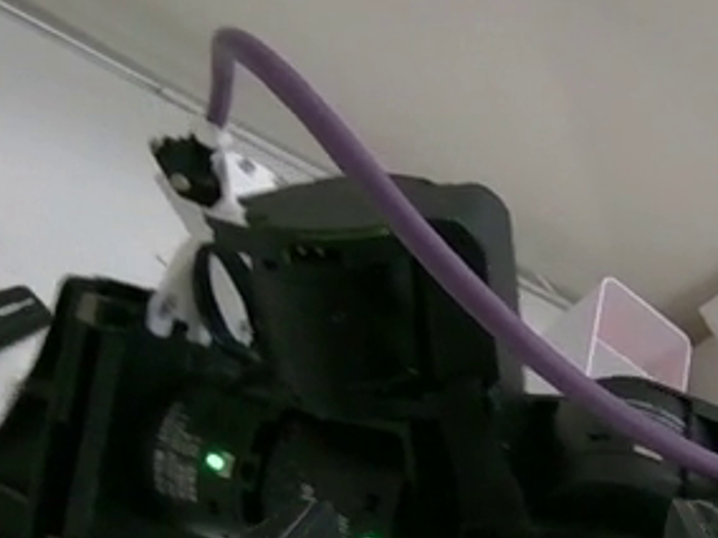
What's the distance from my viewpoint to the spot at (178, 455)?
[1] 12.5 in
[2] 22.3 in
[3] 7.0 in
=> 1
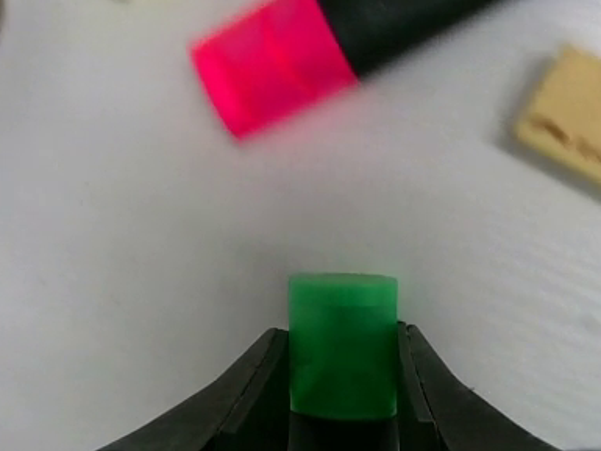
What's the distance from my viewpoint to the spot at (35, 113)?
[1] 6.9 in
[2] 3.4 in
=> 1
